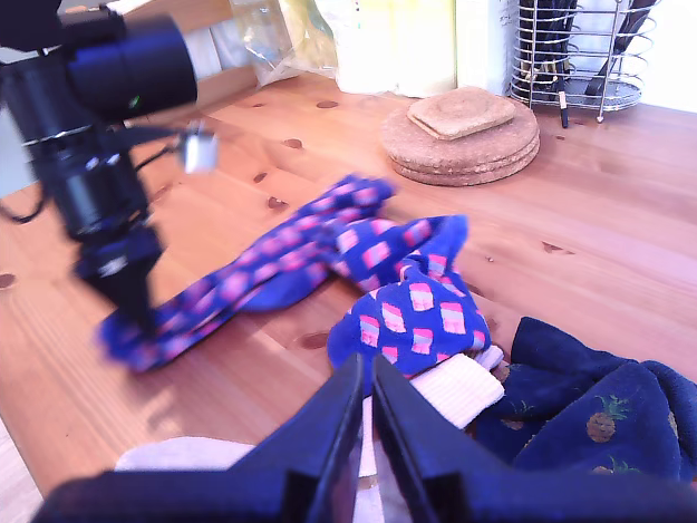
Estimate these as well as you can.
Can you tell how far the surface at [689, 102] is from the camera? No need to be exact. About 605 mm
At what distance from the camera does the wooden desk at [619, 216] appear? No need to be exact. About 470 mm
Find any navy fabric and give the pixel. [603, 418]
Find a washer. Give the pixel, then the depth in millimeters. Not found
